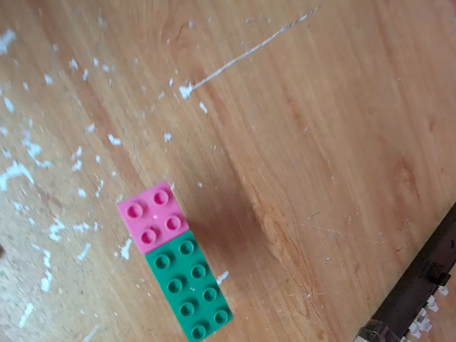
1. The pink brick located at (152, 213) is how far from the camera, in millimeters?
roughly 178 millimeters
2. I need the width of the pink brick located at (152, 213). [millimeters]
roughly 32 millimeters
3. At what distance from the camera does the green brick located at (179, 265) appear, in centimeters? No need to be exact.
roughly 18 centimeters
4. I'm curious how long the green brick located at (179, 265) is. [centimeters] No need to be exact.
roughly 6 centimeters
